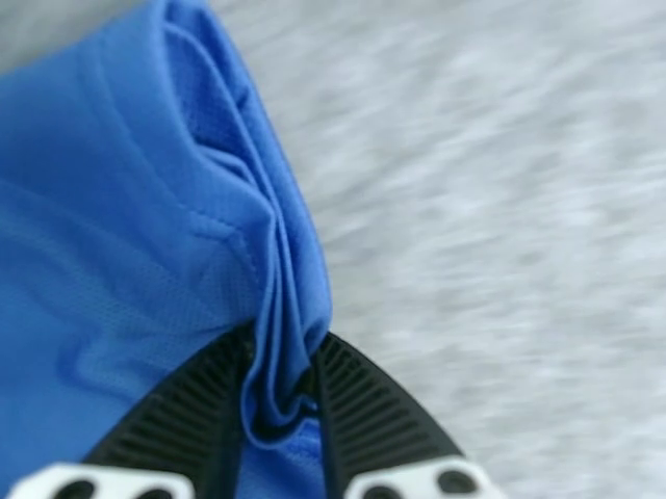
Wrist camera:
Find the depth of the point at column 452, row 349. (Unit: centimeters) 12
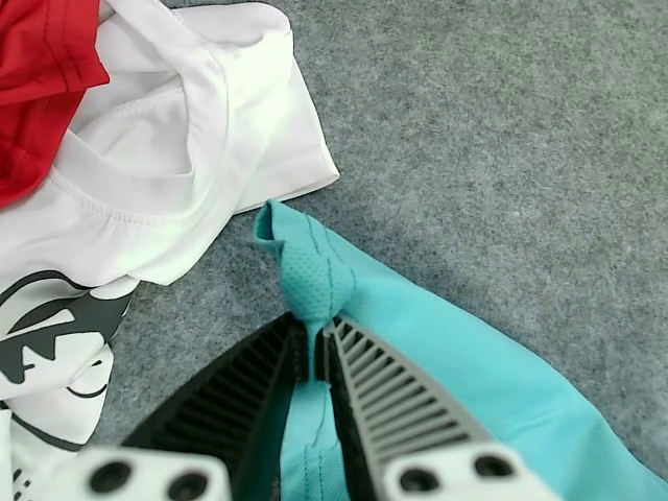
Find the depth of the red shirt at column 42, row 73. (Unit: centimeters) 17
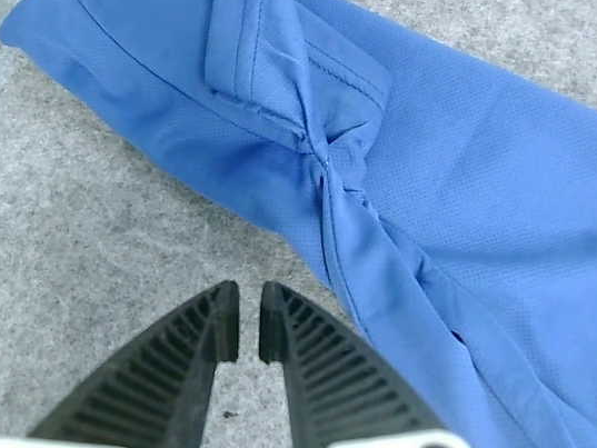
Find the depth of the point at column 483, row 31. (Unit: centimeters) 22
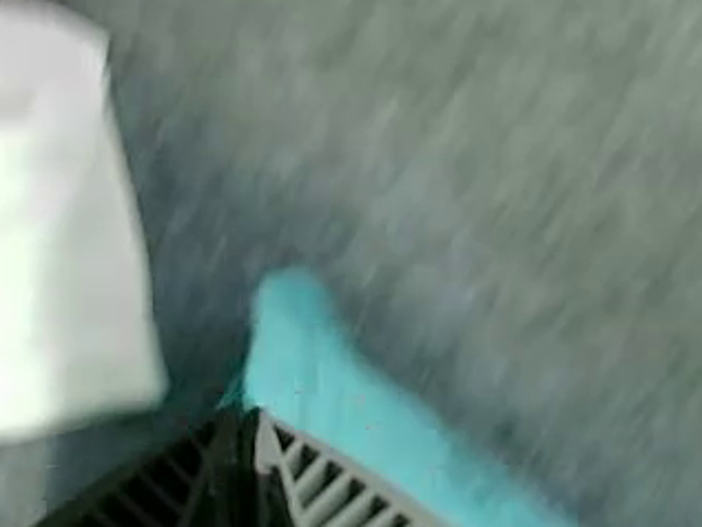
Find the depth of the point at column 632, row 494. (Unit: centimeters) 25
